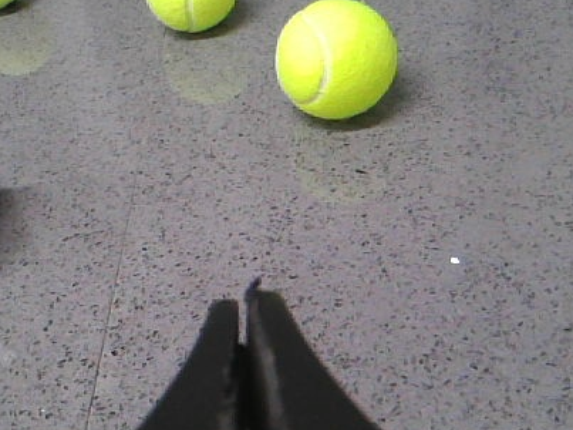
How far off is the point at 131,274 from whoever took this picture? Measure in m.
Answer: 0.330 m
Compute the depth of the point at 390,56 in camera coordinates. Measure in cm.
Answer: 37.6 cm
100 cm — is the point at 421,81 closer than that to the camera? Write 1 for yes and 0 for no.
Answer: 1
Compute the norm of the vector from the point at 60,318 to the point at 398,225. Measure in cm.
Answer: 16.1 cm
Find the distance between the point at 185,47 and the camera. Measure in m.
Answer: 0.491 m
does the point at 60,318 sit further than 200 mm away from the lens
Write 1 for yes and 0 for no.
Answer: 1
